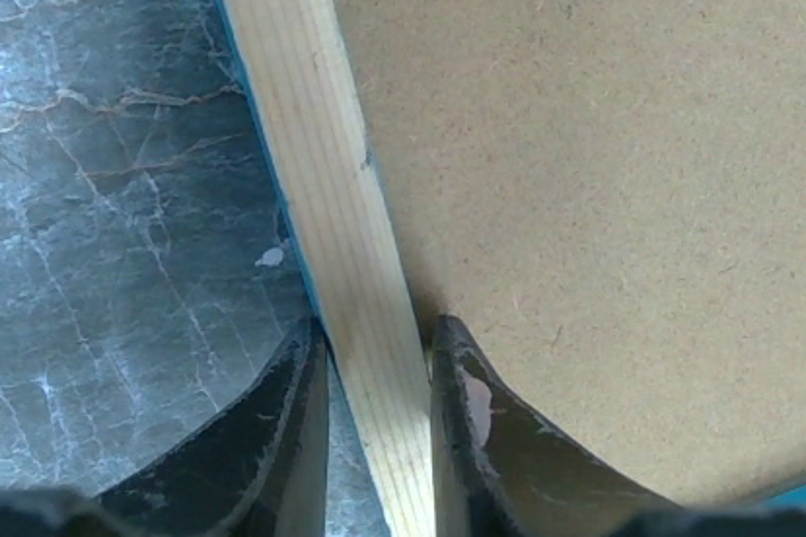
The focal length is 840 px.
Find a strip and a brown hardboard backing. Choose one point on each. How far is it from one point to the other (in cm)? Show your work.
Strip: pixel (374, 300), depth ≈ 14.1 cm
Brown hardboard backing: pixel (769, 12), depth ≈ 14.8 cm
Gap across the image ≈ 8.6 cm
Depth gap = 14.8 - 14.1 = 0.7 cm
Straight-line distance = √(gap across the image² + depth gap²) = √(8.6² + 0.7²) = 8.6 cm
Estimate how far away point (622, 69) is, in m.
0.145
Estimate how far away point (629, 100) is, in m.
0.148
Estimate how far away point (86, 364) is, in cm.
14.6
